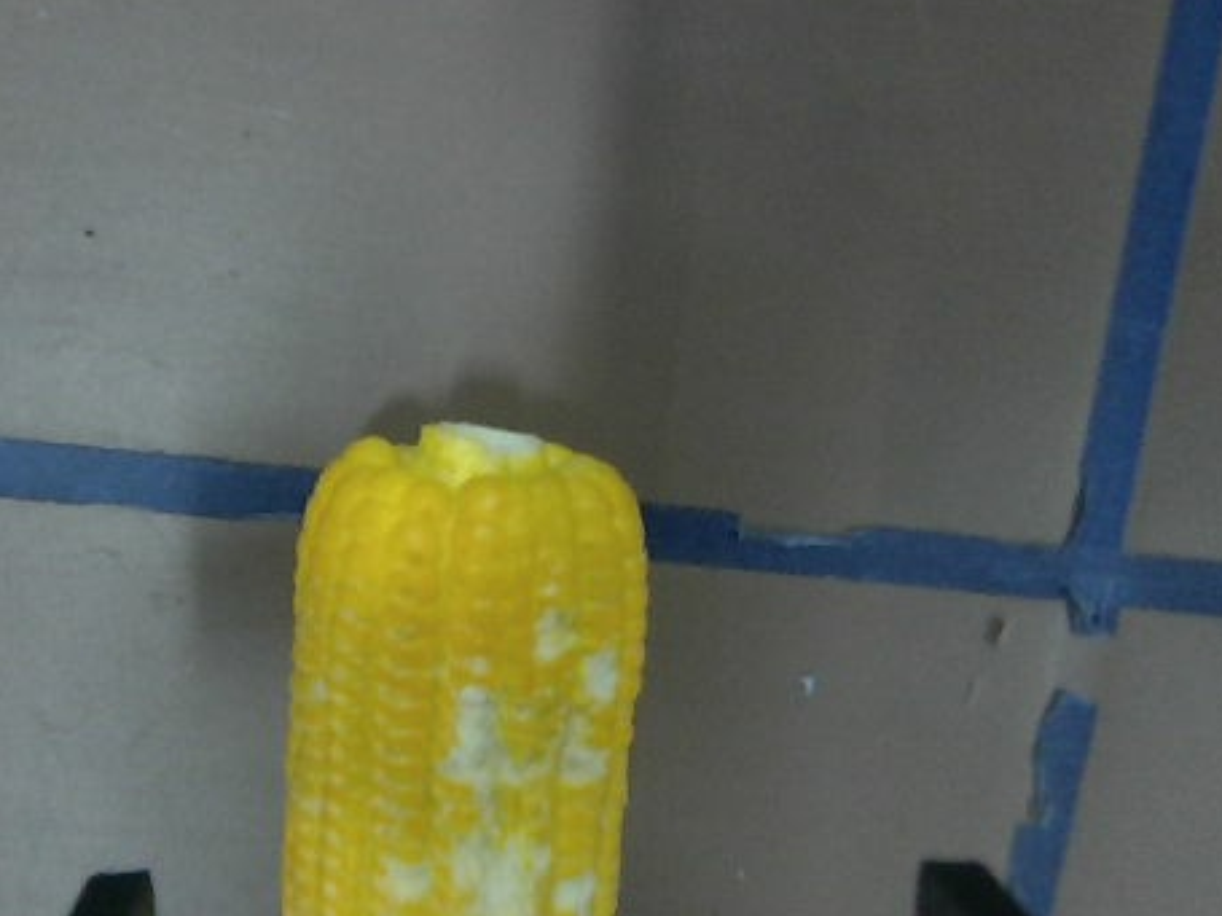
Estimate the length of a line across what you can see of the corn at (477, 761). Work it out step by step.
Actual size ≈ 4.8 cm
Endpoints: (288, 752), (623, 769)
Size in pixels = √((623 − 288)² + (769 − 752)²) = 335 px
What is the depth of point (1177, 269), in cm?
20.4
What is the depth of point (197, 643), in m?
0.209
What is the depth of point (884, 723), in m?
0.217
